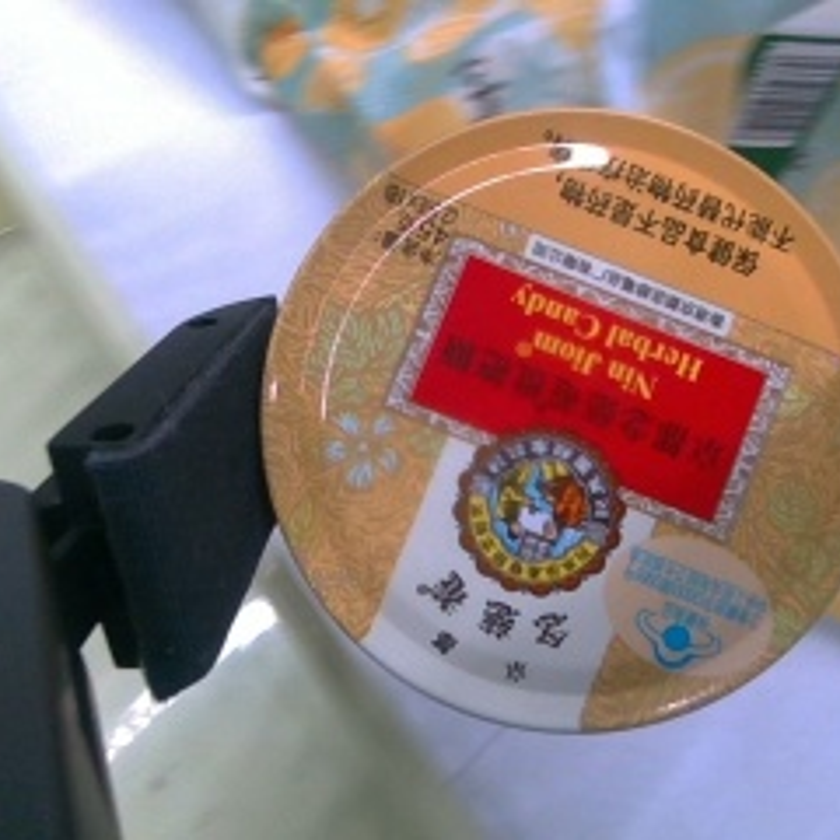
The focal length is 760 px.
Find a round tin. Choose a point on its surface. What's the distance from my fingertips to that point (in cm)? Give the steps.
Where the fingertips would meet: pixel (544, 387), depth ≈ 10.8 cm
Round tin: pixel (575, 376), depth ≈ 7.9 cm
Forward = object depth - fingertip depth = 7.9 - 10.8 = -2.9 cm
Right of the fingertips ≈ 0.2 cm
Down from the fingertips ≈ 0.0 cm
Distance = sqrt(forward^2 + right^2 + down^2) = sqrt((-2.9)^2 + 0.2^2 + 0.0^2) = 2.9 cm
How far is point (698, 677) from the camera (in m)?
0.078
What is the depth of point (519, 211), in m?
0.081
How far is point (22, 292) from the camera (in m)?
0.216
